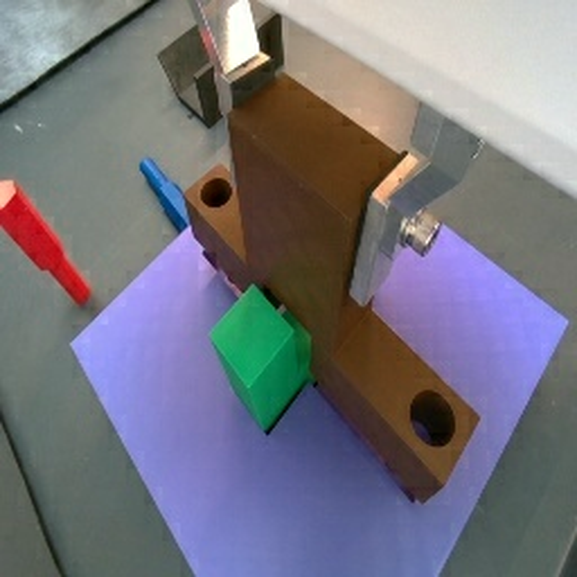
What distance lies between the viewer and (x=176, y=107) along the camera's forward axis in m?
0.42

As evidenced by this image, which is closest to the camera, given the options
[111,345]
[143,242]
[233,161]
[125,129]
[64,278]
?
[233,161]

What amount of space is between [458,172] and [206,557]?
178mm

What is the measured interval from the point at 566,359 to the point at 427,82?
0.907ft

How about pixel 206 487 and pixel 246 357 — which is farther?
pixel 206 487

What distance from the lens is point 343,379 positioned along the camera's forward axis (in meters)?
0.17

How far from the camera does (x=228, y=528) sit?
0.19 metres

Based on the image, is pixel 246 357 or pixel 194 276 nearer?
pixel 246 357

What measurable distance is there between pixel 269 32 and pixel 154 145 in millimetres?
162

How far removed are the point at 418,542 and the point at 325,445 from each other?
58 mm

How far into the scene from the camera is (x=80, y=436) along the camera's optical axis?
27.0 cm

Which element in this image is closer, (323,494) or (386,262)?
(386,262)

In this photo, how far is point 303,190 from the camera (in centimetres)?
12.5

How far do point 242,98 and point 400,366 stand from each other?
117 mm

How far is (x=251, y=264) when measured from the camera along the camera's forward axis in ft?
0.65

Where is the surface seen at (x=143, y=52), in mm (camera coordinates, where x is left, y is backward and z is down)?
(187, -472, -241)

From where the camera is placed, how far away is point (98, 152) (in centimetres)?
40.1

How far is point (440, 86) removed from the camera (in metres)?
0.06

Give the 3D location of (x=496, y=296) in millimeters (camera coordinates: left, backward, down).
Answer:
(-140, -227, 3)

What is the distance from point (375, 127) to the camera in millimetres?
376

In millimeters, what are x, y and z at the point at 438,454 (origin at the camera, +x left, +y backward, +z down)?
(-69, -154, 54)

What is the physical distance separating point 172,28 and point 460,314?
474mm

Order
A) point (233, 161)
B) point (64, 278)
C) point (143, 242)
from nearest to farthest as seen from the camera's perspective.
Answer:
point (233, 161), point (64, 278), point (143, 242)
